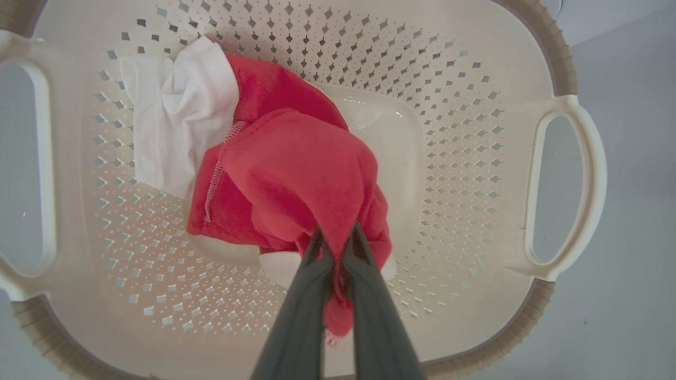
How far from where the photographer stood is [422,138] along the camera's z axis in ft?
0.698

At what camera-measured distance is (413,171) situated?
0.222 m

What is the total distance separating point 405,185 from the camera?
0.746 feet

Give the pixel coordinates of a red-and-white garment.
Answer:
(296,168)

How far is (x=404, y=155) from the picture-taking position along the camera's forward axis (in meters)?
0.227

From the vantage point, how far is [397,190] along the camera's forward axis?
233 mm

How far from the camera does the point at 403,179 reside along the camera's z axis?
229 mm
